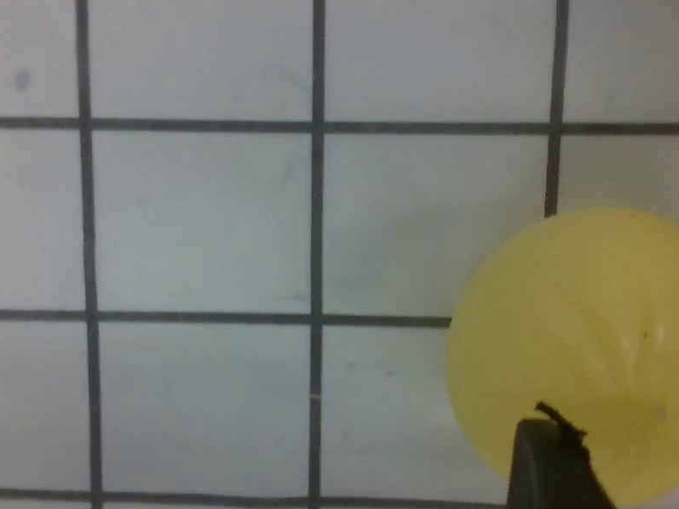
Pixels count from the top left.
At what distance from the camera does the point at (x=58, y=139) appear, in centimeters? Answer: 16.1
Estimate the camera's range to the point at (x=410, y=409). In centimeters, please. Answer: 16.3
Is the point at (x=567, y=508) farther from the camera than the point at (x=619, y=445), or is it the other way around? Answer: point at (x=619, y=445)
